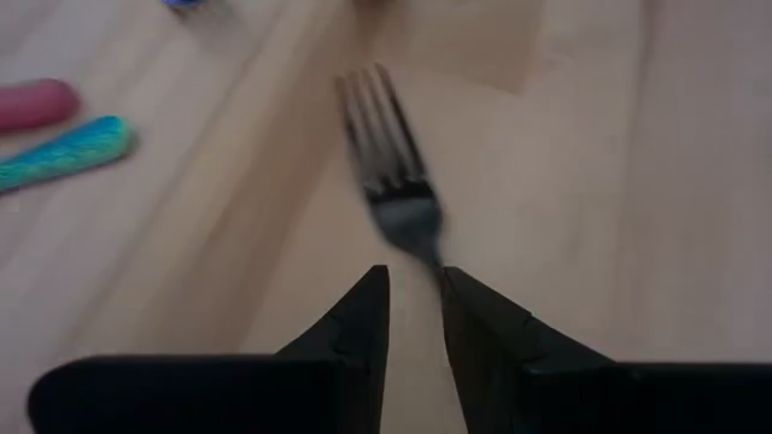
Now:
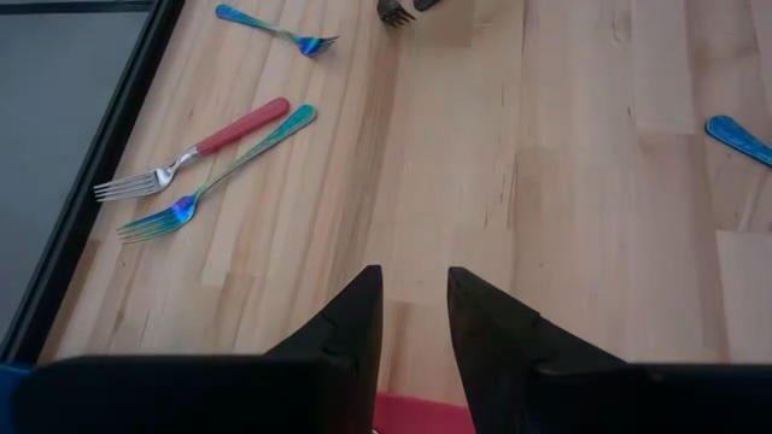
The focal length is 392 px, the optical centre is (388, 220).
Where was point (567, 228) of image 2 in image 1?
out of view
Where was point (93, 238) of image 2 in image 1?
out of view
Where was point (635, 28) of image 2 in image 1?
out of view
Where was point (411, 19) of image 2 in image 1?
out of view
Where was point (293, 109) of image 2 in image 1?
[83, 116]
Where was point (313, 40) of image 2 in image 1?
out of view
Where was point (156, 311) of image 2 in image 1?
out of view
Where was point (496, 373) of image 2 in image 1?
on the gripper
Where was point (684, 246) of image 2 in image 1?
out of view
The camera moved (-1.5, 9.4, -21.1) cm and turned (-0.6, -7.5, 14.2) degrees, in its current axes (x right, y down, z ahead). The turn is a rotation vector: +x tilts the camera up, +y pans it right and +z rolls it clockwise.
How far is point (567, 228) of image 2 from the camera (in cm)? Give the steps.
In image 1: out of view, so can't triangulate
Estimated depth: about 29.5 cm
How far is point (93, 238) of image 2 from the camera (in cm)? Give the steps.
In image 1: out of view, so can't triangulate
Estimated depth: about 36.6 cm
